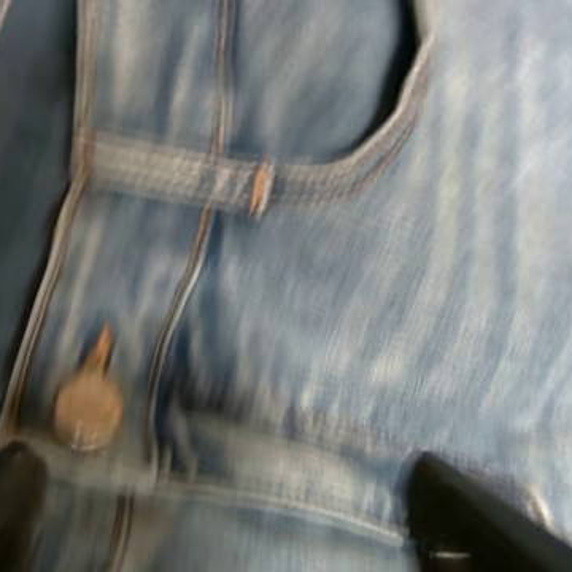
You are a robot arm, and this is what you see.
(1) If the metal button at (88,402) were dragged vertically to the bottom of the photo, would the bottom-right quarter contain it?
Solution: no
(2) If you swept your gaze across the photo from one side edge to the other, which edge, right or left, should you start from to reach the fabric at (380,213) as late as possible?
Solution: left
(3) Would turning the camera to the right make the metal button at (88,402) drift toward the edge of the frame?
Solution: yes
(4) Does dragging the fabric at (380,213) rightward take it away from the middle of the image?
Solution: yes
